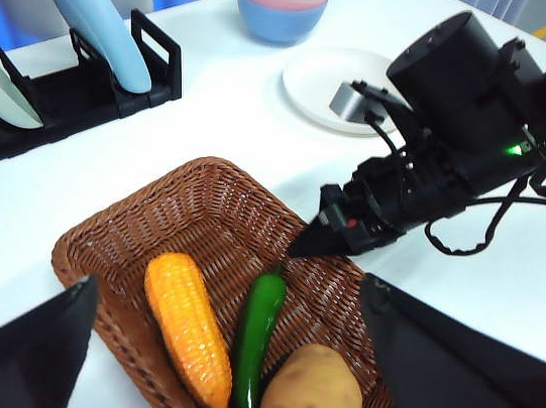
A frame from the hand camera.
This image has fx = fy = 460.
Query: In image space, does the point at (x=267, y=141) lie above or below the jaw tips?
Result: Above.
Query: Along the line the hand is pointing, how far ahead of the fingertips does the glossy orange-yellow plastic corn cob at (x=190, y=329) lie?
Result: About 17.6 cm.
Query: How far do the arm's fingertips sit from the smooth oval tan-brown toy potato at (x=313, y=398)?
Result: About 20.8 cm.
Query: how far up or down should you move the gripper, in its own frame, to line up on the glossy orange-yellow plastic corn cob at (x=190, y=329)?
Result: Down 14.4 cm.
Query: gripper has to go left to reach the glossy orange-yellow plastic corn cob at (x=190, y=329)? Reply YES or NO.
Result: YES.
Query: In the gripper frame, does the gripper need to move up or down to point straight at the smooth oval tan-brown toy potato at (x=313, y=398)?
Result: Down.
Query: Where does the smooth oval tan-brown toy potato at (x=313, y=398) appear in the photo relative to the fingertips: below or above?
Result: Below.
